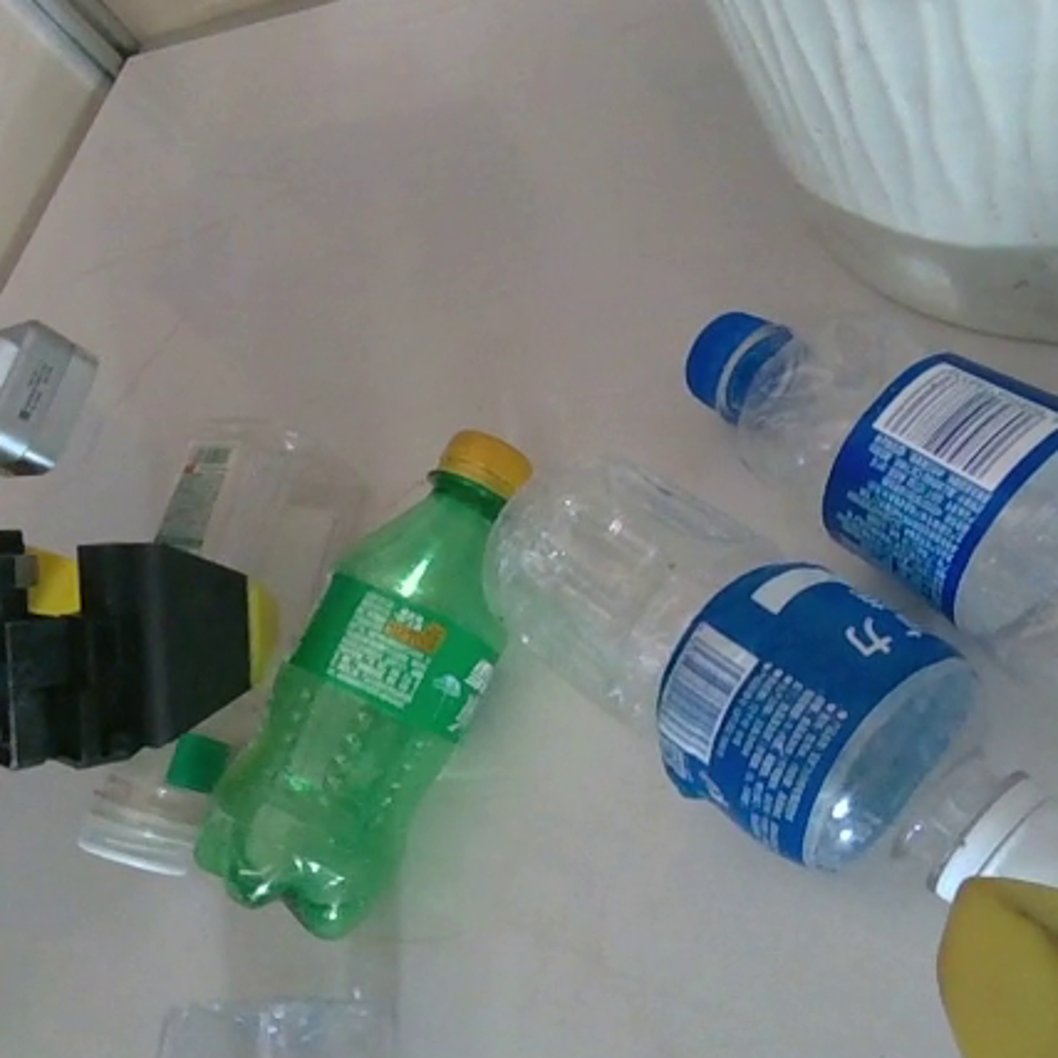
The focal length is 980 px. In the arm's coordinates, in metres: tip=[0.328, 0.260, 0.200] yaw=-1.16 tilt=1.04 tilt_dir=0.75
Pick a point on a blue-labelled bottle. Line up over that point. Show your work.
Blue-labelled bottle: at (776, 699)
Going straight down, the gripper lands at: (835, 1022)
Error right in the picture ≈ 0.009 m (as if seen from straight overhead; perspective puts the point's pixel left of the landing spot)
Error up in the picture ≈ 0.061 m
Picture right, in the arm's axes = (cos(yaw), sin(yaw)) = (cos(-1.16), sin(-1.16)) = (0.399, -0.917)
Picture up, in the arm's axes = (-sin(yaw), cos(yaw)) = (0.917, 0.399)
Move = error right * picture right + error up * picture up = 0.009 * (0.399, -0.917) + 0.061 * (0.917, 0.399) = (0.060, 0.016) m
Goal = tip + move = (0.328, 0.260) + (0.060, 0.016) = (0.388, 0.276) m
Distance to move = sqrt(0.060^2 + 0.016^2) = 0.062 m
Lined up before the move (within 0.02 m)? 0.062 >= 0.02, so no
